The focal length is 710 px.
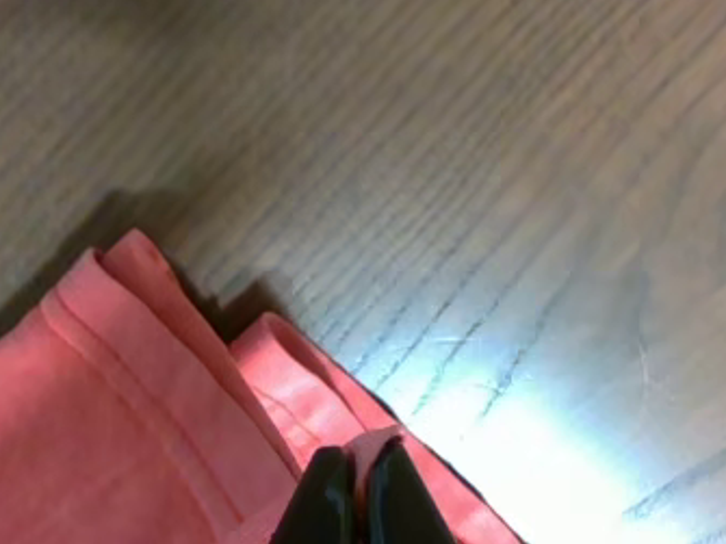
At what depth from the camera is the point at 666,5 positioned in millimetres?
177

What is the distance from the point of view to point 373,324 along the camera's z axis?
191 mm

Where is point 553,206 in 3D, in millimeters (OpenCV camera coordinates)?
(51, -18, 188)

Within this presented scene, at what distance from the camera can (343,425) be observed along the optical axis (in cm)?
19.1

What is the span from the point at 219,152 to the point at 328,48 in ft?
0.122

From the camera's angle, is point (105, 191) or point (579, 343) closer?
point (105, 191)

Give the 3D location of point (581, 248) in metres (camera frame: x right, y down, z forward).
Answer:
(0.059, -0.007, 0.191)

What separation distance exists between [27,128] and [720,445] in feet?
0.696

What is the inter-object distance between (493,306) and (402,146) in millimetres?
51

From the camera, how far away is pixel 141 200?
0.176 metres

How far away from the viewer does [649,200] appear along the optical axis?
0.623 feet

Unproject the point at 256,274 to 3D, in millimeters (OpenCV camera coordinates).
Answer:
(-28, 0, 184)

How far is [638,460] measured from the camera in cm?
21.1

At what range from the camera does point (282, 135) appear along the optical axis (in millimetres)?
175

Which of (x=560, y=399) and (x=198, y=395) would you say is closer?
(x=198, y=395)

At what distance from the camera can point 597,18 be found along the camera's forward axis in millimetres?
176

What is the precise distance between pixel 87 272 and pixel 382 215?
7.5 centimetres

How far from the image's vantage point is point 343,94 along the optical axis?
0.571 ft

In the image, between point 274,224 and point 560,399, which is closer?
point 274,224

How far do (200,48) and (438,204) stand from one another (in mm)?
71

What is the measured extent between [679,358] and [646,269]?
0.097 ft
